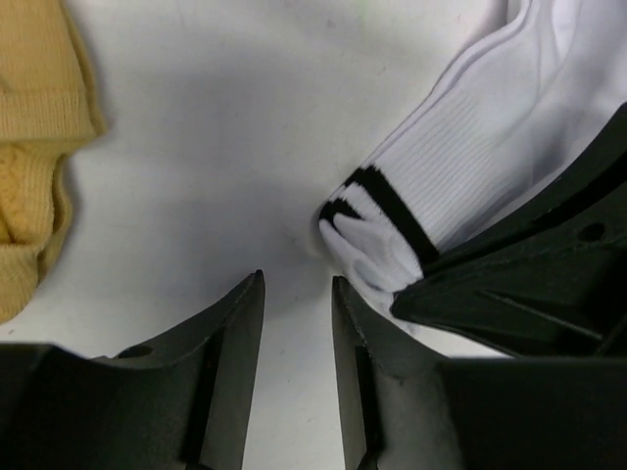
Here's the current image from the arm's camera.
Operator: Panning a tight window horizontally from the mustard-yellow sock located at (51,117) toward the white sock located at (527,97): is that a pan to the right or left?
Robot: Right
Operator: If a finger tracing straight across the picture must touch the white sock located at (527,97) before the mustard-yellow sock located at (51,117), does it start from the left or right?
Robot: Right
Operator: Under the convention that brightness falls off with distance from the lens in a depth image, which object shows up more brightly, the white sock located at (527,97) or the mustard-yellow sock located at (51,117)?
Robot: The mustard-yellow sock
